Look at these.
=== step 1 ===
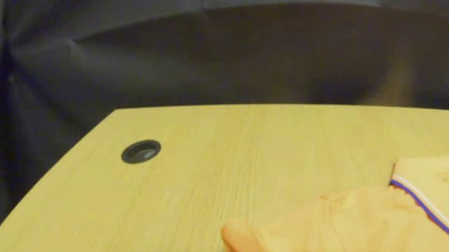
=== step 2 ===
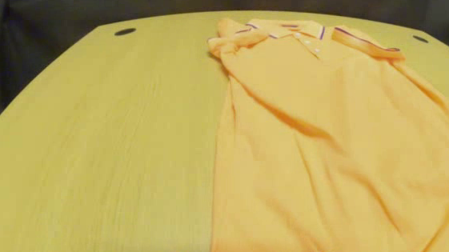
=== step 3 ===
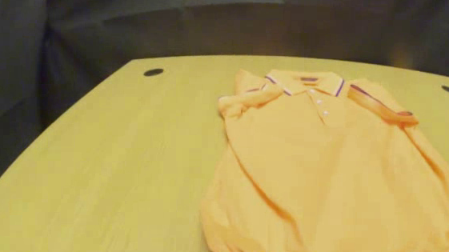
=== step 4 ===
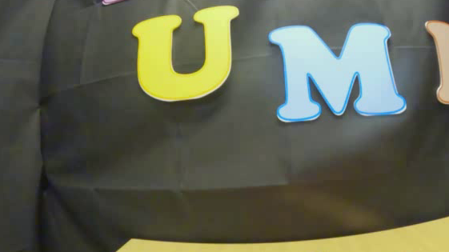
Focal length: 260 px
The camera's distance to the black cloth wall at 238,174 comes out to seventy centimetres.
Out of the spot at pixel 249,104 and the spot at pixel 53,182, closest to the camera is the spot at pixel 249,104.
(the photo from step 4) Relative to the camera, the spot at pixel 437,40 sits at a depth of fifty-nine centimetres.
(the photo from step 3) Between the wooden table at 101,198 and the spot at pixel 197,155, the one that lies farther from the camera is the spot at pixel 197,155.
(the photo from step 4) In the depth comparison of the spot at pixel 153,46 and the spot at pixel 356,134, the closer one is the spot at pixel 356,134.
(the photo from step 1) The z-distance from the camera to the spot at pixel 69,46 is forty-eight centimetres.
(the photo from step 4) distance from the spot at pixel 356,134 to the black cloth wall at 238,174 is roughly thirty-six centimetres
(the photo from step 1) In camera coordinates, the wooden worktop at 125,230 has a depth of twenty-one centimetres.
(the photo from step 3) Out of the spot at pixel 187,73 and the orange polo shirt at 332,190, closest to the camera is the orange polo shirt at 332,190.
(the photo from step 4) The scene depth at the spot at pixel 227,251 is sixty-one centimetres.
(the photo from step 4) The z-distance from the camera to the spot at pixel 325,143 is sixty-six centimetres.
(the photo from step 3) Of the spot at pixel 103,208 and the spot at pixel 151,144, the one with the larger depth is the spot at pixel 151,144.
